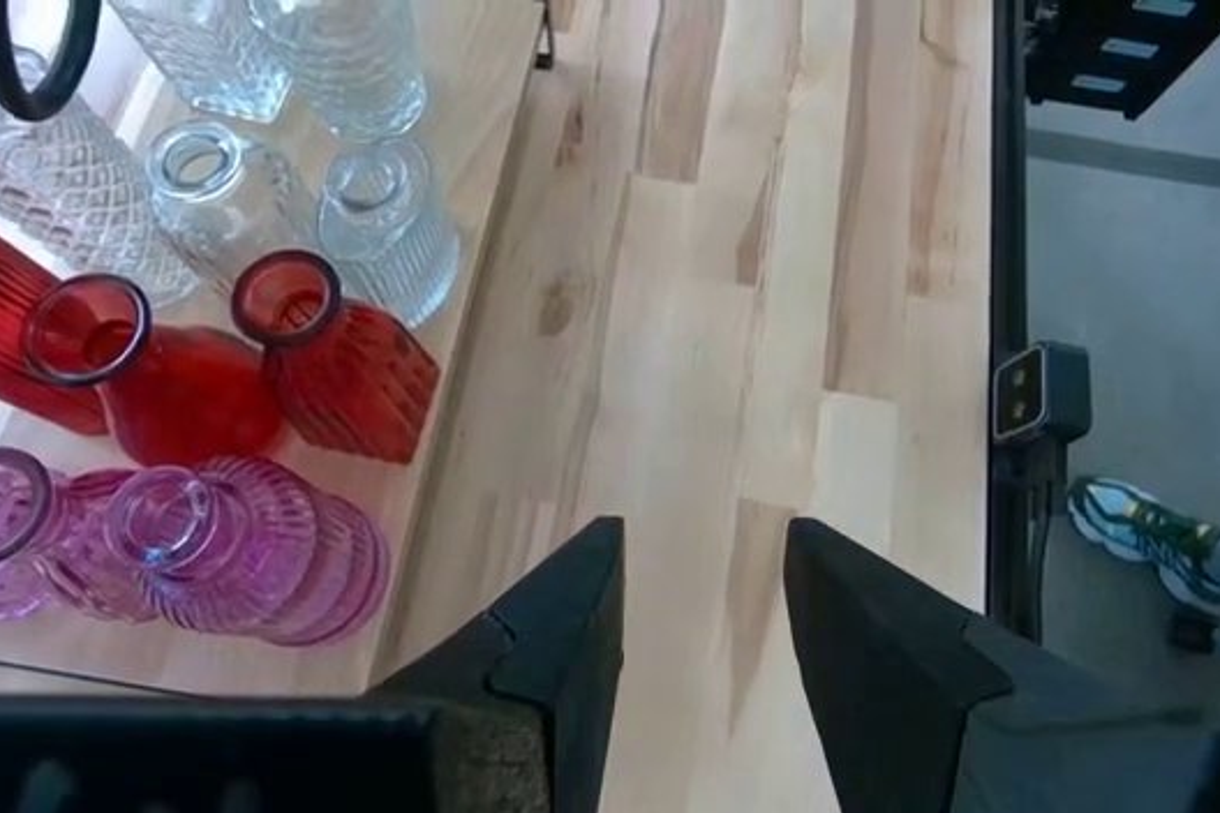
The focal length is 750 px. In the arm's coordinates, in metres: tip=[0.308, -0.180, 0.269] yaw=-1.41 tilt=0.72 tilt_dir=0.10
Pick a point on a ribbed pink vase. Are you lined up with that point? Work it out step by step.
Ribbed pink vase: pixel (8, 516)
Where the gripper would land if it went straight down: (639, 666)
Offset right in the image ≈ -0.200 m
Offset up in the image ≈ 0.033 m
Image right, in the arm's axes = (cos(yaw), sin(yaw)) = (cos(-1.41), sin(-1.41)) = (0.160, -0.987)
Image up, in the arm's axes = (-sin(yaw), cos(yaw)) = (0.987, 0.160)
Move = offset right * image right + offset up * image up = -0.200 * (0.160, -0.987) + 0.033 * (0.987, 0.160) = (0.001, 0.203) m
Target = tip + move = (0.308, -0.180) + (0.001, 0.203) = (0.309, 0.023) m
Distance to move = sqrt(0.001^2 + 0.203^2) = 0.203 m
Lined up (within 0.02 m)? 0.203 >= 0.02, so no
